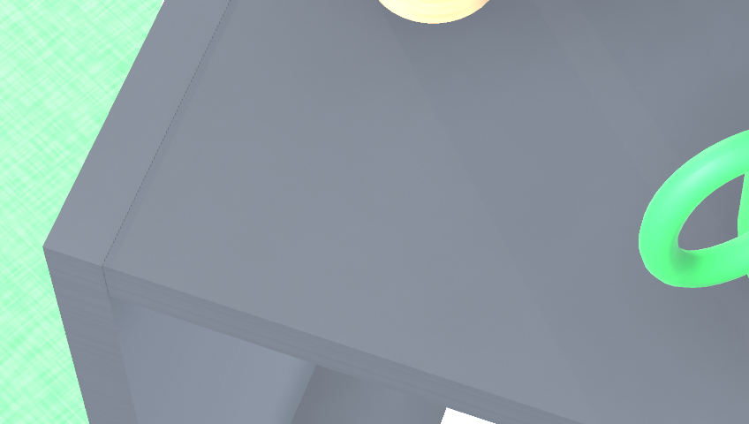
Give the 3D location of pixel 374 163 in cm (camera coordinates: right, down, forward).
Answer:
(0.0, -1.3, 82.3)

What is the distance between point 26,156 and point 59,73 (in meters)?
0.04

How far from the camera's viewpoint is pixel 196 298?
0.81m

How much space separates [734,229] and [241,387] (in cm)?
25.5

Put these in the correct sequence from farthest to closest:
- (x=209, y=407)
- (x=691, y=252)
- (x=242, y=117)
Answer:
(x=209, y=407)
(x=242, y=117)
(x=691, y=252)

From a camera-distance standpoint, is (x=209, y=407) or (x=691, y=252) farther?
(x=209, y=407)

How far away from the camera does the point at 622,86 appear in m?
0.83

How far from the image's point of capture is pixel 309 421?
110.7 centimetres

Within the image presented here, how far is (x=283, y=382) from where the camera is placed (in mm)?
1074

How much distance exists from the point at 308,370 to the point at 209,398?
0.14m

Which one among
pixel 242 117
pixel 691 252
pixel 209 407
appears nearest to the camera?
pixel 691 252

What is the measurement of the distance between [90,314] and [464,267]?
0.365ft

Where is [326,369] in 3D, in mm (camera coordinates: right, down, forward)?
(-18, 60, 1117)

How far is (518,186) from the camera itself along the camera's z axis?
818 millimetres

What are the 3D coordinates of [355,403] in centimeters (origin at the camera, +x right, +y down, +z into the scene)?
(-0.7, 7.2, 111.0)

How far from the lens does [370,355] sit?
79.5 centimetres

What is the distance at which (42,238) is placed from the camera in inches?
46.06

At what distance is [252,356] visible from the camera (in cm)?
101.3

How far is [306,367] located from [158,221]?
11.59 inches

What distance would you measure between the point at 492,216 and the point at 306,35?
80 mm

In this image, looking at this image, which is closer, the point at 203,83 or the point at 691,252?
the point at 691,252

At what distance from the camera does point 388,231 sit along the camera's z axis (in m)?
0.81
